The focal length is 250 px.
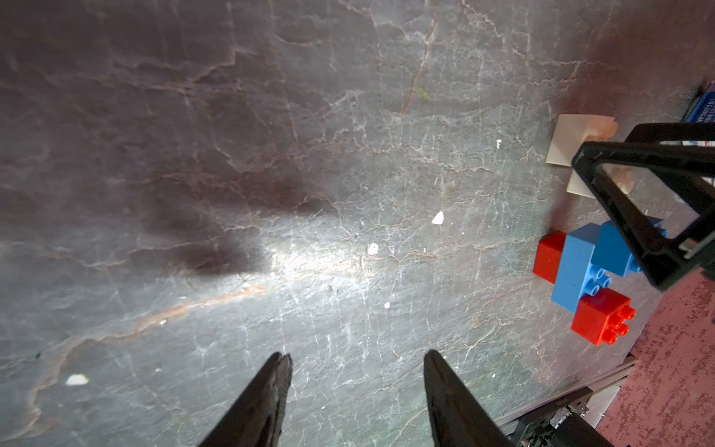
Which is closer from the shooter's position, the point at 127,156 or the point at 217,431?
the point at 217,431

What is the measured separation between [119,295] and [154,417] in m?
0.07

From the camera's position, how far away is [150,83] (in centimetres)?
8.5

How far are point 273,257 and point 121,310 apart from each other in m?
0.06

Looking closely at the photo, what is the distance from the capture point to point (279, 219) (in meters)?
0.12

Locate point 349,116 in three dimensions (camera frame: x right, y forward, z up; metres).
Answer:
(-0.003, 0.116, 0.046)

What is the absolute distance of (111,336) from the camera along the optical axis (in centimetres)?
10.5

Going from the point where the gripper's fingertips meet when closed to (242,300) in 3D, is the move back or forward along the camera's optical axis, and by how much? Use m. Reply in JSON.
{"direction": "forward", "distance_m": 0.029}

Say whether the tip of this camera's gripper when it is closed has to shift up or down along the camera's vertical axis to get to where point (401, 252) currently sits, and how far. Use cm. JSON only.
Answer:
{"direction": "up", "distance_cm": 3.3}

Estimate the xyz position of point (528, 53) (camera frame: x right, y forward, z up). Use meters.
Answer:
(0.102, 0.148, 0.093)

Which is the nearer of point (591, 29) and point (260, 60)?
point (260, 60)

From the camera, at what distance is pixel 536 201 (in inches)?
7.88

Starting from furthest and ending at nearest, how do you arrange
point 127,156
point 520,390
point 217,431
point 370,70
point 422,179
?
point 520,390, point 422,179, point 370,70, point 127,156, point 217,431

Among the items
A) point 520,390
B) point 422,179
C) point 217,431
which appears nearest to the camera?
point 217,431

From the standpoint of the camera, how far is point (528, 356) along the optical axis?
11.63 inches

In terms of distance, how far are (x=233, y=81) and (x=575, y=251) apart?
0.25 meters

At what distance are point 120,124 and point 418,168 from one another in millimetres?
129

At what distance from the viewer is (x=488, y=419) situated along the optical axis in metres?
0.06

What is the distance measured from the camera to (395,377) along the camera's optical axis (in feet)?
0.65

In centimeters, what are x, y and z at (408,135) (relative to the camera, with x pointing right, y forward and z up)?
(2.8, 13.2, 4.3)

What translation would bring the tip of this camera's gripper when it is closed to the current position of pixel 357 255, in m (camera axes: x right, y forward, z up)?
(0.001, 0.049, 0.033)

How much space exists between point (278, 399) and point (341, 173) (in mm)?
90

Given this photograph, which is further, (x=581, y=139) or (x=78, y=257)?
(x=581, y=139)

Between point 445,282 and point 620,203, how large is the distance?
0.11m

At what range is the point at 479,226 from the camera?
181mm

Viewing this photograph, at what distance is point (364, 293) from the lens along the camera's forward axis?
15.6 cm

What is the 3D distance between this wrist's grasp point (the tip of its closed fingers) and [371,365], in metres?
0.10
